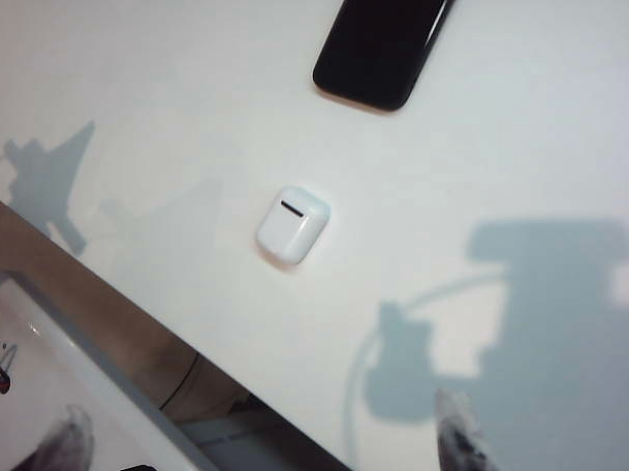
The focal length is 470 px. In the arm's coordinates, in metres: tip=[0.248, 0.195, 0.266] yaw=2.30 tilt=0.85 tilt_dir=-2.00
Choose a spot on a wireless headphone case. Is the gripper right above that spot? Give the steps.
Wireless headphone case: pixel (291, 222)
Going straight down, the gripper lands at: (443, 375)
Error right in the image: about -0.101 m
Error up in the image: about 0.106 m
Image right, in the arm's axes = (cos(yaw), sin(yaw)) = (cos(2.30), sin(2.30)) = (-0.666, 0.746)
Image up, in the arm's axes = (-sin(yaw), cos(yaw)) = (-0.746, -0.666)
Move = error right * image right + error up * image up = -0.101 * (-0.666, 0.746) + 0.106 * (-0.746, -0.666) = (-0.012, -0.146) m
Target = tip + move = (0.248, 0.195) + (-0.012, -0.146) = (0.236, 0.049) m
Distance to move = sqrt((-0.012)^2 + (-0.146)^2) = 0.146 m
Lined up (within 0.02 m)? 0.146 >= 0.02, so no
